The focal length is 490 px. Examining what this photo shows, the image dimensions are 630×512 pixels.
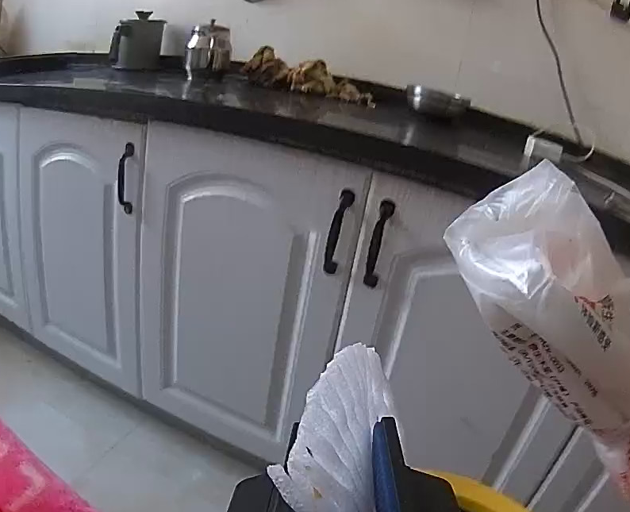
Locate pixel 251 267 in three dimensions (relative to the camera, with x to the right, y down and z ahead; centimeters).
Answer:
(-9.9, 1.6, 76.8)

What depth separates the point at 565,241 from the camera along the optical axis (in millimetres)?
129

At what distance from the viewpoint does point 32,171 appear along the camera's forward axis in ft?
3.056

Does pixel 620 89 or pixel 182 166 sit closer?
pixel 182 166

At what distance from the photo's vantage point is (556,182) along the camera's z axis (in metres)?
0.137

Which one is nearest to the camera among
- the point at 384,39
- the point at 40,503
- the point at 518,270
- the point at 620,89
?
the point at 518,270

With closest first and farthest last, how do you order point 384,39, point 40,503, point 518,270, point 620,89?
point 518,270, point 40,503, point 620,89, point 384,39

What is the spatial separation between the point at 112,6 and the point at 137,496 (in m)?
1.457

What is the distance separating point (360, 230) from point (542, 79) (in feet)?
2.182

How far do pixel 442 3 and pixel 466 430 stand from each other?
36.89 inches

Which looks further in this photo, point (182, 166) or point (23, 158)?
point (23, 158)

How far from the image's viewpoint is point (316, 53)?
46.60 inches

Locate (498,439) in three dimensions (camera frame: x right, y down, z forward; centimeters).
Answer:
(28.5, 27.8, 68.1)

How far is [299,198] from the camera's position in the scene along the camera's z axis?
2.286 ft

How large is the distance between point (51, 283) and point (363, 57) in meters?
0.914

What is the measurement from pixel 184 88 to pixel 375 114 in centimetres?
35.0

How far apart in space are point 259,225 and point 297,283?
0.106 m

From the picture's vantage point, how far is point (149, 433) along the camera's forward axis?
103.1 cm

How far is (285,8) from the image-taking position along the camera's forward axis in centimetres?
118.0

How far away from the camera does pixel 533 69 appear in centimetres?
98.7

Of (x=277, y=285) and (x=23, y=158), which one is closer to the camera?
(x=277, y=285)

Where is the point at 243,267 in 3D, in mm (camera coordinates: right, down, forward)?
(-113, 16, 775)

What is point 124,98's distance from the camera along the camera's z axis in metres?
0.755
